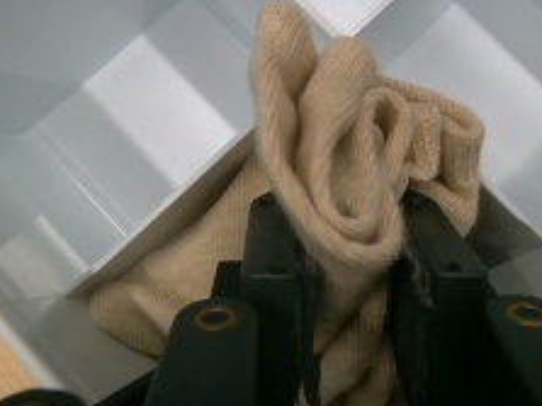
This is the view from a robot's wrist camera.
Guess how far the surface at (521, 249) is from the lens.
(a) 5.9 cm
(b) 1.7 cm
(c) 11.1 cm
(d) 3.2 cm
Answer: (c)
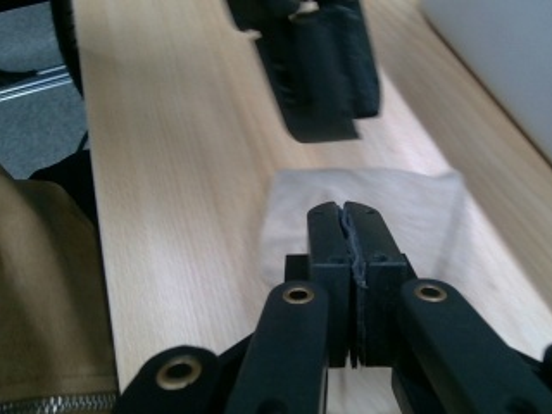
Guess how far the cloth at (416, 207) is from the lens.
(a) 1.9 cm
(b) 17.7 cm
(c) 8.4 cm
(d) 4.0 cm
Answer: (b)
